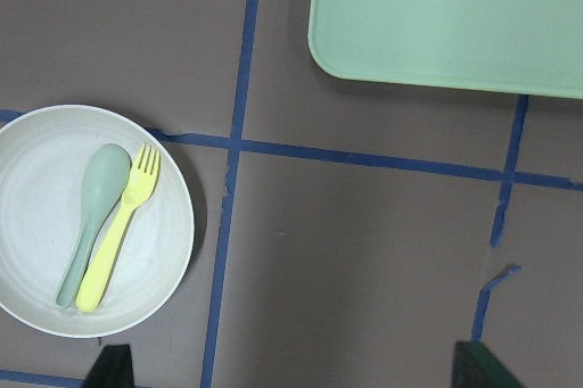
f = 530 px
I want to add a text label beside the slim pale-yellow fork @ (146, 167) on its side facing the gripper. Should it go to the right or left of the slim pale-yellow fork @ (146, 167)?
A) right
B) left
A) right

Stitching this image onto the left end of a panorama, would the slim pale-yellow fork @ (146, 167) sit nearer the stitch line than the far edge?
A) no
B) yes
A) no

